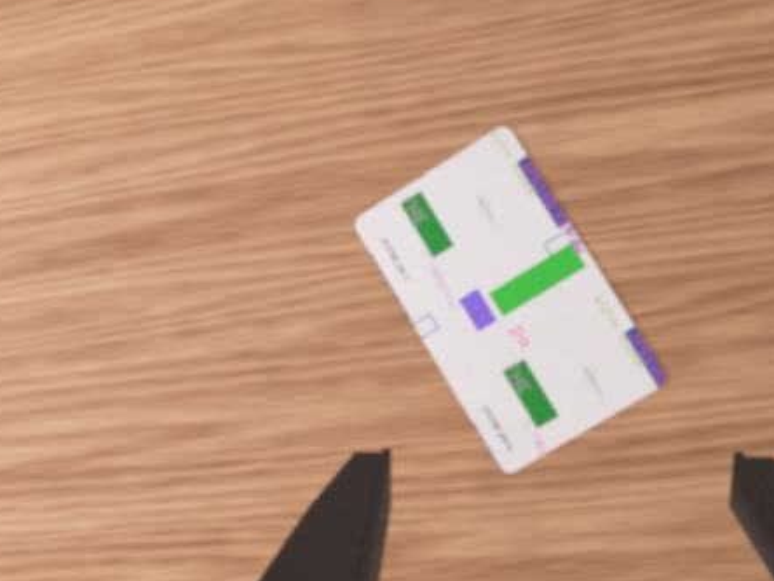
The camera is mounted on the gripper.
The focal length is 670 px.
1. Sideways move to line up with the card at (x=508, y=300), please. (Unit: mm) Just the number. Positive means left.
5
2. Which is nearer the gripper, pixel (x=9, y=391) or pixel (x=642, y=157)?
pixel (x=642, y=157)
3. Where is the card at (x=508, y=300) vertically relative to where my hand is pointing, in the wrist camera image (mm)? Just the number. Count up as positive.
10
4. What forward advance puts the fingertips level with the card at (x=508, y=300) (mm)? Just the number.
68
